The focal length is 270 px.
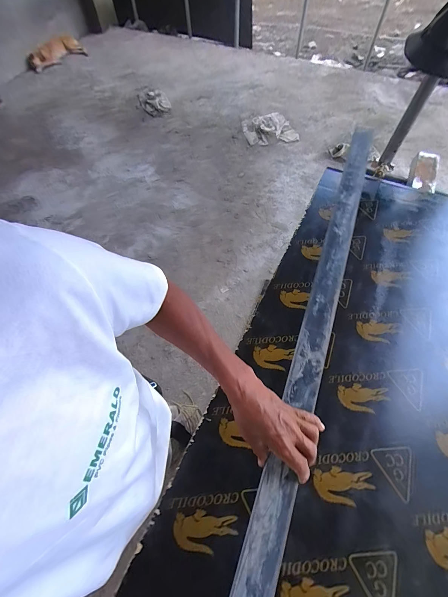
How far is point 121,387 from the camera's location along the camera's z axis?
25.8cm

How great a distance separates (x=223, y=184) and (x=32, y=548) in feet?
7.134

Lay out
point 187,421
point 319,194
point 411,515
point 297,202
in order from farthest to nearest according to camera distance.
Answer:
1. point 297,202
2. point 319,194
3. point 187,421
4. point 411,515

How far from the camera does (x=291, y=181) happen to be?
207.7cm

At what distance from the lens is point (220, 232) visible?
6.113ft

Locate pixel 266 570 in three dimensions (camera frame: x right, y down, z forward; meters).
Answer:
(0.056, 0.355, 0.349)

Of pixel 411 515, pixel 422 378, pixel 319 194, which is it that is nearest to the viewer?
pixel 411 515

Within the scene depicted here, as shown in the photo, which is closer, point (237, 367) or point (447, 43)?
point (237, 367)

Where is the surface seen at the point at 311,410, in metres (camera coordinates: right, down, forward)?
(0.141, 0.180, 0.430)

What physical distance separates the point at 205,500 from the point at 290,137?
104.34 inches

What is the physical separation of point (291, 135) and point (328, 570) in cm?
272.3

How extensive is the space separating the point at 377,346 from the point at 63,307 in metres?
0.651

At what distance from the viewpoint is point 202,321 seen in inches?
16.14

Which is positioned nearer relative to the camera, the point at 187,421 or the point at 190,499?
the point at 190,499

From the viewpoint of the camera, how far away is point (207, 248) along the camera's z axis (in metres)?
1.839

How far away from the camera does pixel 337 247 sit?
567 millimetres

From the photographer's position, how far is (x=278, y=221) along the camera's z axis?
1.898 m

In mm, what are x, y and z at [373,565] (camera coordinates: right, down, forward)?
(245, 437, 436)

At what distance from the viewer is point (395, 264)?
73.5cm

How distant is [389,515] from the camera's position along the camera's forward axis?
0.467 m

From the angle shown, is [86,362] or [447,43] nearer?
[86,362]

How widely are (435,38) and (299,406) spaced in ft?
3.324

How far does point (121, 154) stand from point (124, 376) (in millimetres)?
2365
